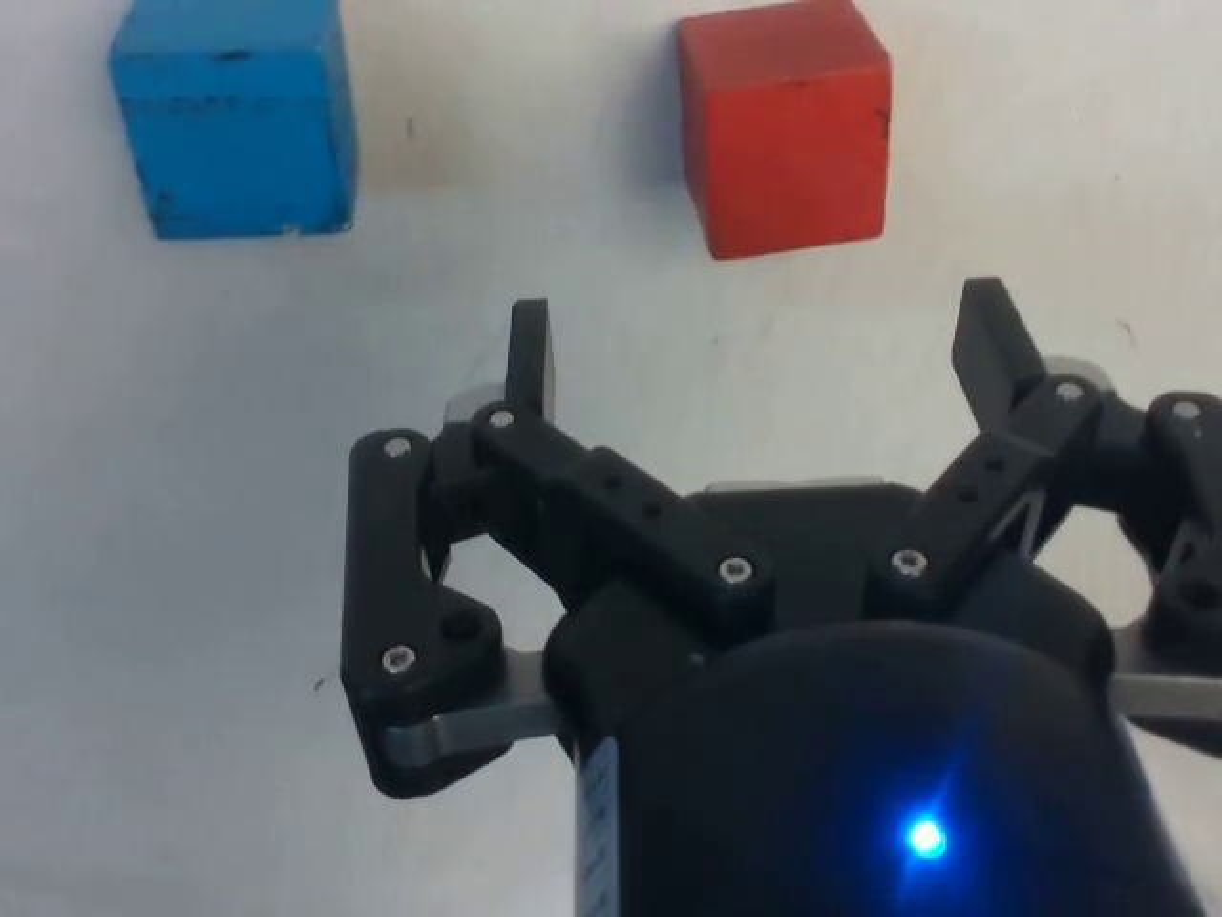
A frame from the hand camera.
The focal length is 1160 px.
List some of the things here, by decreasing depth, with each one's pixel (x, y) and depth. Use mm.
- red cube: [787, 106]; 291 mm
- blue cube: [239, 119]; 280 mm

